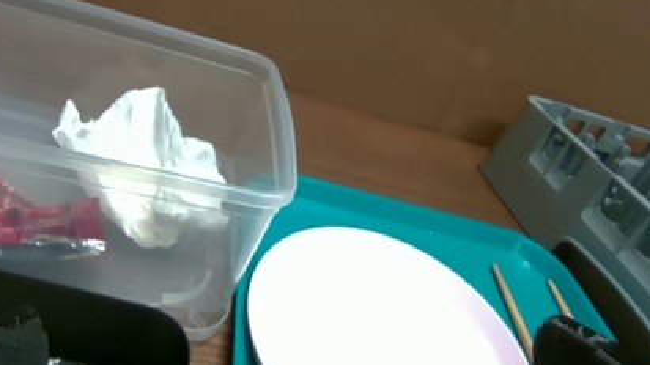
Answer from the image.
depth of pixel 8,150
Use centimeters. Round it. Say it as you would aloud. twenty centimetres
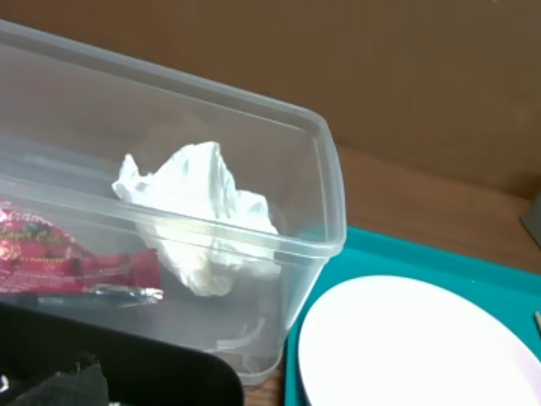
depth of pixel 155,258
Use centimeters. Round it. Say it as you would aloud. twenty-four centimetres
